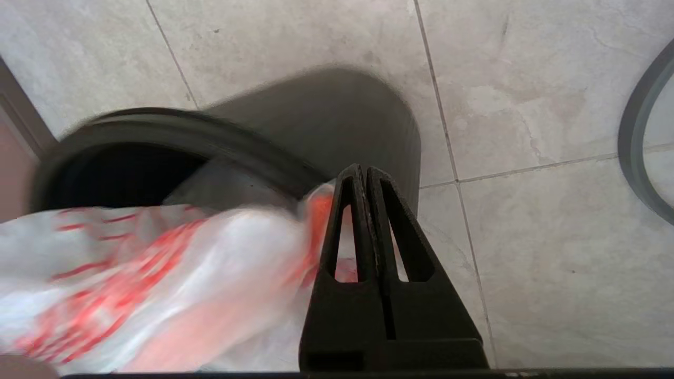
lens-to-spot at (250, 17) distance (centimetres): 36.7
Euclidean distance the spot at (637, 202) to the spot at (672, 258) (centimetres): 8.4
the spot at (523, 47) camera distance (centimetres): 31.0
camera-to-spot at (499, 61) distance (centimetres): 32.1
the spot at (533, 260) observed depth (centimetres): 41.1
